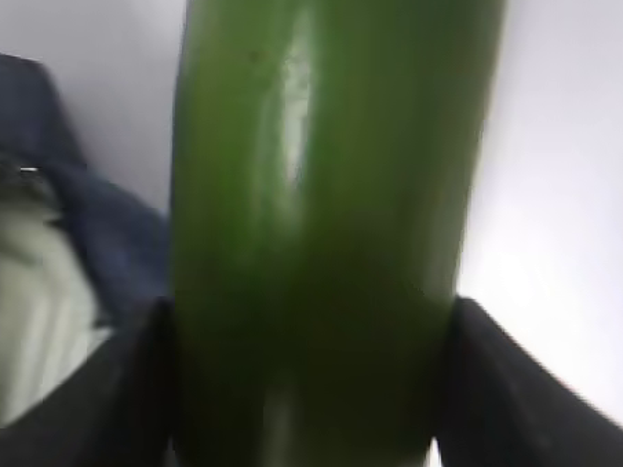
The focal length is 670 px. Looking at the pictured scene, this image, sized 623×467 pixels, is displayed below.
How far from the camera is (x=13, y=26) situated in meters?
0.305

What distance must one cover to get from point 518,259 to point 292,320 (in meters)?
0.186

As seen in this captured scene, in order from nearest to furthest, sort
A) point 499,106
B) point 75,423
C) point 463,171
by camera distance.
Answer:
point 75,423, point 463,171, point 499,106

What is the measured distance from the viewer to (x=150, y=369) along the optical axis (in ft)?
0.326

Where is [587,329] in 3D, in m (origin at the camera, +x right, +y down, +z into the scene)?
(0.106, 0.037, 0.263)

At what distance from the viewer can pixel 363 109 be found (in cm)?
9.0

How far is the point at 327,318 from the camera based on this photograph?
99 millimetres

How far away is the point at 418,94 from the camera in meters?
0.092

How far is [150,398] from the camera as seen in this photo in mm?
100

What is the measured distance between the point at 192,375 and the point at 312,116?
47 mm

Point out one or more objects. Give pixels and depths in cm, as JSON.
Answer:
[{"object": "cucumber", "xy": [328, 215], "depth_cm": 9.4}]

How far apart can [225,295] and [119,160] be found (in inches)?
8.50

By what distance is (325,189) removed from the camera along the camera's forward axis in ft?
0.306

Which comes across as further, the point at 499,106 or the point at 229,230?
the point at 499,106

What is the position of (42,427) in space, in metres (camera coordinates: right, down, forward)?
(-0.031, 0.022, 0.080)

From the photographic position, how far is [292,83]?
0.295 feet

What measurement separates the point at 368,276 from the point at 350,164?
17 mm

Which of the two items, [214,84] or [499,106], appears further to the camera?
[499,106]
